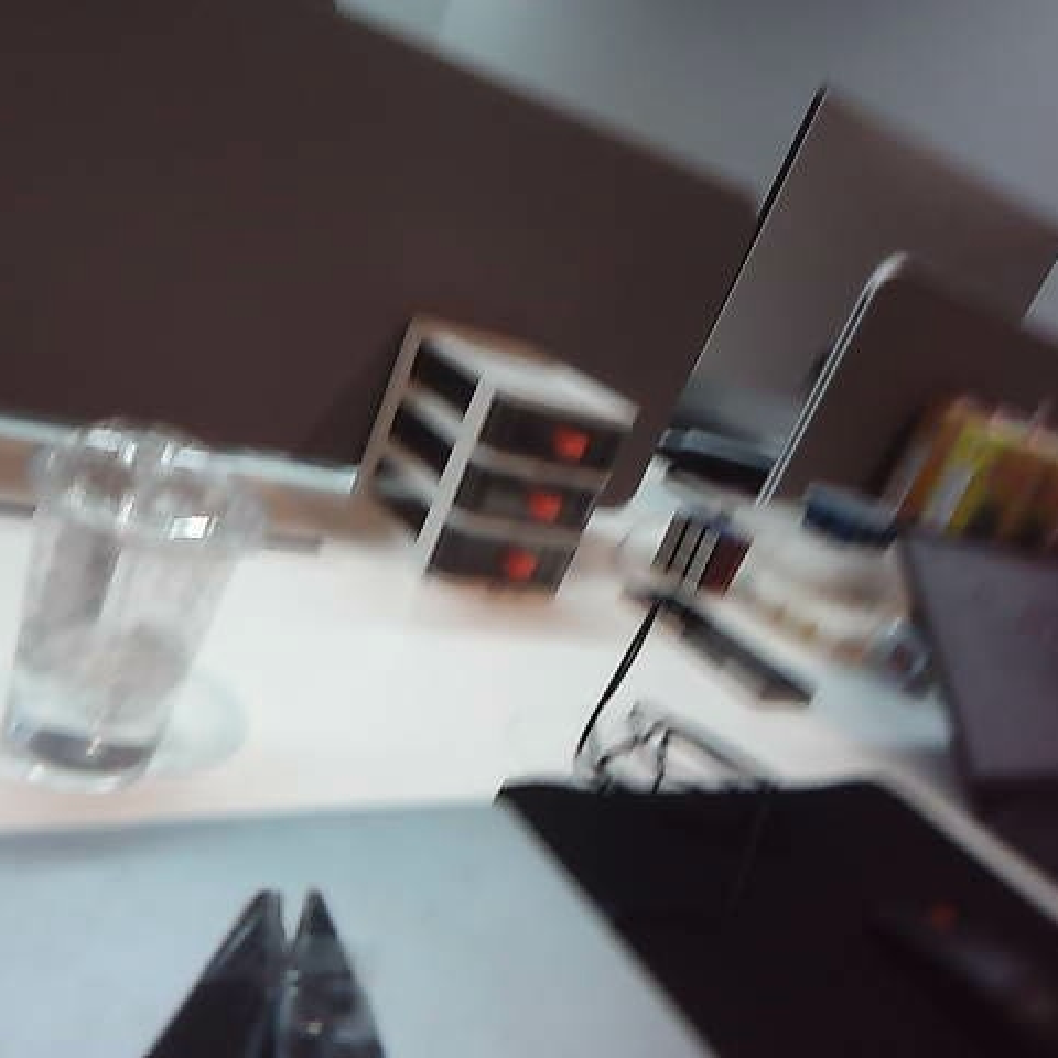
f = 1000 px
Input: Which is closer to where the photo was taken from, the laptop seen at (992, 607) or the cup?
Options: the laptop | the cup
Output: the cup
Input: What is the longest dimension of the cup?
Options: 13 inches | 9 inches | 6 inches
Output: 6 inches
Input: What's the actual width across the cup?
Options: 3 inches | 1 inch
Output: 3 inches
